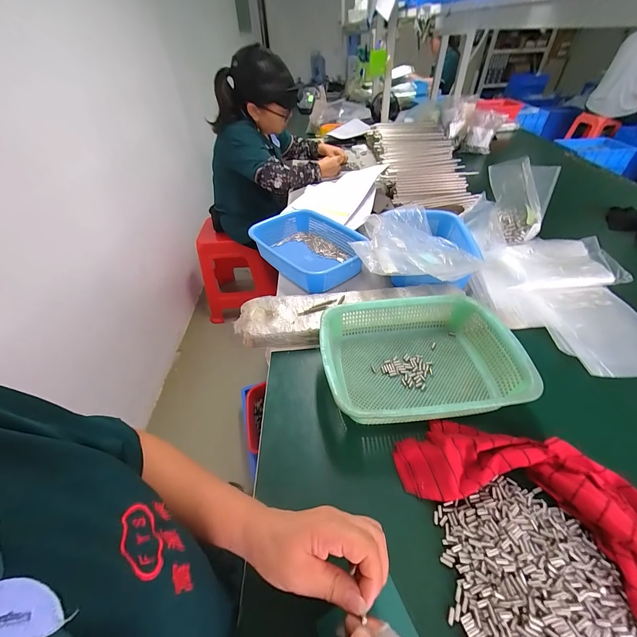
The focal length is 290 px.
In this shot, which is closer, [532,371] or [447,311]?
[532,371]

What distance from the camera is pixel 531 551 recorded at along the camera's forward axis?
316 mm

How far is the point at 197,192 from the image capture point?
1.364 metres

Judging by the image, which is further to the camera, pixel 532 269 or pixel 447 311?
pixel 532 269

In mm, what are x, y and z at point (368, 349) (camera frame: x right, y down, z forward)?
(91, 58, 535)

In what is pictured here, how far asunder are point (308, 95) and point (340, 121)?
2.433 ft

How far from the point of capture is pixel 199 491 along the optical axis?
31.0 centimetres

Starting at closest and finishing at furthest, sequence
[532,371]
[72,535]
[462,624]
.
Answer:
[72,535]
[462,624]
[532,371]

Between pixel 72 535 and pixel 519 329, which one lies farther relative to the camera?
pixel 519 329

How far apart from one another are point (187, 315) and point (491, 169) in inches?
58.87

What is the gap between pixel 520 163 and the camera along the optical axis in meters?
0.719

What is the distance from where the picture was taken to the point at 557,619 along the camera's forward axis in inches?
10.92

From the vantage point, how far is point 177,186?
4.309 feet

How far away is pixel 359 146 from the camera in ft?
4.594

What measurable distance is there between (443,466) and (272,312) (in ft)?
1.202

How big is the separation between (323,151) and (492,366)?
1.172 m

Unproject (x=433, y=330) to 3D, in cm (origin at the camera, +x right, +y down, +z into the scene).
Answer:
(22.2, 2.4, 56.2)

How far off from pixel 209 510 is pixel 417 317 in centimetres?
43.5

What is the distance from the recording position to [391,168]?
979 millimetres

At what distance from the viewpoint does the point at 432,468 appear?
0.378 meters

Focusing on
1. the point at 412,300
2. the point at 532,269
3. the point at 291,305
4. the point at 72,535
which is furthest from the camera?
the point at 532,269

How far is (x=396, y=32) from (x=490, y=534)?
1.726 m

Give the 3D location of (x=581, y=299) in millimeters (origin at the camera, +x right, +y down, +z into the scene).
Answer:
(593, -44, 660)
